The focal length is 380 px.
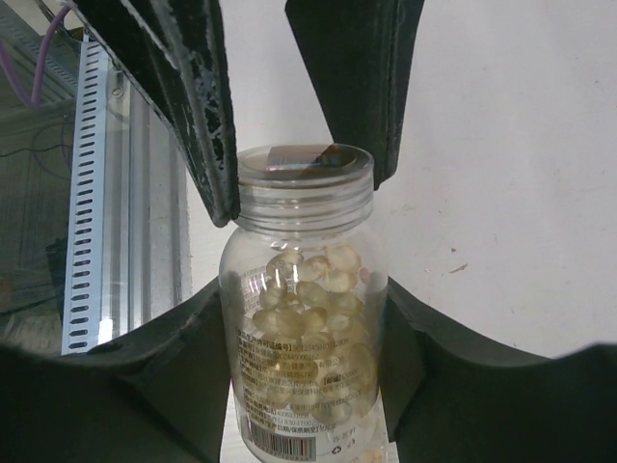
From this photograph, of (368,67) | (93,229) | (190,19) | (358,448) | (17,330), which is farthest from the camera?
(17,330)

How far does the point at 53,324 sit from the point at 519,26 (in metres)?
0.86

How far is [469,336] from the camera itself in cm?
8.4

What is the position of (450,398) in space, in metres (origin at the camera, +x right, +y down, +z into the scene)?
(0.025, 0.029, 0.066)

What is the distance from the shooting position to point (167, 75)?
0.08 m

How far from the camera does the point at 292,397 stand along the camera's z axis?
0.342ft

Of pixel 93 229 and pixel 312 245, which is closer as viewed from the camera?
pixel 312 245

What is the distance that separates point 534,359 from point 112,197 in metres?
0.40

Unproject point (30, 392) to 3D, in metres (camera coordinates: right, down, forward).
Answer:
(-0.031, 0.017, 0.041)

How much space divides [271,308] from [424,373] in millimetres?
40

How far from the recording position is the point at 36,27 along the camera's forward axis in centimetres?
84.4

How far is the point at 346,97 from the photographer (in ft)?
0.34

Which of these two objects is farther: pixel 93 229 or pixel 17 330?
pixel 17 330

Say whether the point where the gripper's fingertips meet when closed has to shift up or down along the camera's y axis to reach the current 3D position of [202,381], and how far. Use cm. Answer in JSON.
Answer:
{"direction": "down", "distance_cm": 1.9}

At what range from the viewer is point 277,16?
1.355 ft

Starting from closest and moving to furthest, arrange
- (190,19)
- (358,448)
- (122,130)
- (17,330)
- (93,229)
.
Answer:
1. (190,19)
2. (358,448)
3. (93,229)
4. (122,130)
5. (17,330)

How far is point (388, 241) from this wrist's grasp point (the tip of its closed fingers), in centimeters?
19.0

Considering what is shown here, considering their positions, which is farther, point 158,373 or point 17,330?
point 17,330

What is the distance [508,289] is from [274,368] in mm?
262

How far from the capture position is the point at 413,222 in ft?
1.07

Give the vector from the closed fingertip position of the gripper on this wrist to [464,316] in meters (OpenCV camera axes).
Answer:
(0.125, 0.049, 0.150)

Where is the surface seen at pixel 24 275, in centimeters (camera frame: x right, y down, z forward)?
(-57.6, 8.3, 74.8)

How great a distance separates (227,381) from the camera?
121 mm

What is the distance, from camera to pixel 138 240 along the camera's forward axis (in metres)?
0.36

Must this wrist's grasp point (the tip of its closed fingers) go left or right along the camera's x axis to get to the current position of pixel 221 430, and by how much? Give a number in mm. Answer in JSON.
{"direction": "left", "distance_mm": 26}

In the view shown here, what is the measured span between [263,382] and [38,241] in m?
0.86

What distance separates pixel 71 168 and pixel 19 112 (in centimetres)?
67.2
